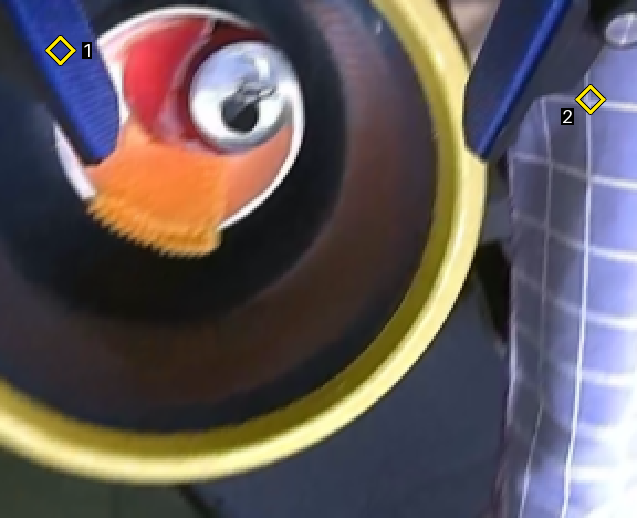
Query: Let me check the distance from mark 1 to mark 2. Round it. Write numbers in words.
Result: Seventeen centimetres.
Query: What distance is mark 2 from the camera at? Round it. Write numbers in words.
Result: Nineteen centimetres.
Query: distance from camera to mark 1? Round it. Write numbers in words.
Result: Nine centimetres.
